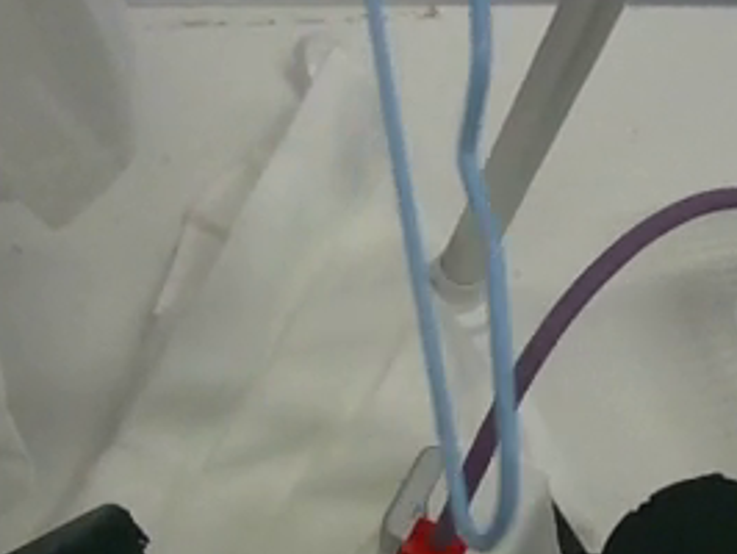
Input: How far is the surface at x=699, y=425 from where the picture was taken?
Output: Maybe 60.6 cm.
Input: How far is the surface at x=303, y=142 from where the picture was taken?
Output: Maybe 55.9 cm.
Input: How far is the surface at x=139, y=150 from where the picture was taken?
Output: Maybe 62.1 cm.
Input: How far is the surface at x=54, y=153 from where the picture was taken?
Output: Maybe 38.8 cm.
